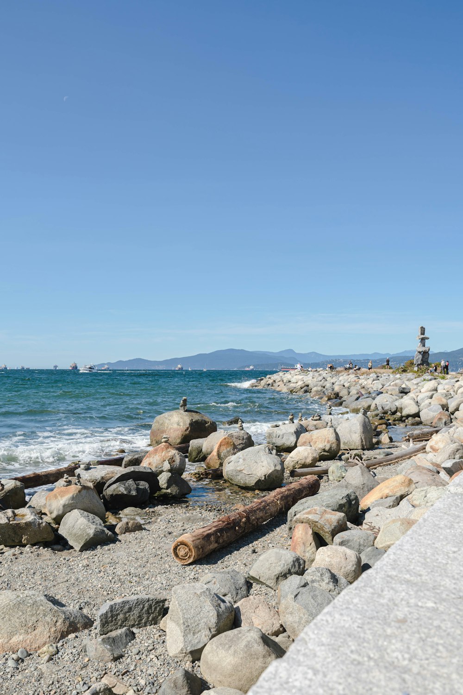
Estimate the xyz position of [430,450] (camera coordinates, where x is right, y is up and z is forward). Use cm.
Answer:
(498, -258, 1130)

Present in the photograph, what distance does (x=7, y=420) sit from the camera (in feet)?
64.6

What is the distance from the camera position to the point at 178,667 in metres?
3.70

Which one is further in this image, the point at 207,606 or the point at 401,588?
the point at 207,606

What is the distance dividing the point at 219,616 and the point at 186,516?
458 cm

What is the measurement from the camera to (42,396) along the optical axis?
32125mm

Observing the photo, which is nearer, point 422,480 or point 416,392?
point 422,480

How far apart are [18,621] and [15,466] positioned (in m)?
8.75

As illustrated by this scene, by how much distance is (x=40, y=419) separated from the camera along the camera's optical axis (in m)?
20.7

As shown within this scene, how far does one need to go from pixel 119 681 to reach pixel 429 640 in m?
2.94

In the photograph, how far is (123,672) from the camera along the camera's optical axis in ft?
12.1

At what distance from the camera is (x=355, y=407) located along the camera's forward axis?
25453 mm

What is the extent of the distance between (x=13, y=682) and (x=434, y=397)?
849 inches

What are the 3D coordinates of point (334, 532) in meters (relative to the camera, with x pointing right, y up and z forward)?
(1.35, -2.41, 5.90)

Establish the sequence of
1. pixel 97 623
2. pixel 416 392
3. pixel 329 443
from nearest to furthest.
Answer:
pixel 97 623 < pixel 329 443 < pixel 416 392

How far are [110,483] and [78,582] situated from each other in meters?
3.68

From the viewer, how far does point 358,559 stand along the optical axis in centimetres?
491

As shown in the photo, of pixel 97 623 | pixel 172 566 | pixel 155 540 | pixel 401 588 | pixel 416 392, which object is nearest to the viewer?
pixel 401 588

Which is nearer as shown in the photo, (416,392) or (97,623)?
(97,623)

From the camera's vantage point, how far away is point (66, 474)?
10.5 m

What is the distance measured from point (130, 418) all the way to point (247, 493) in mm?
13122

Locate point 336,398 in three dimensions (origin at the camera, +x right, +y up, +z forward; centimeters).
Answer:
(805, -387, 3447)

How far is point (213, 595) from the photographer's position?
4.11 meters
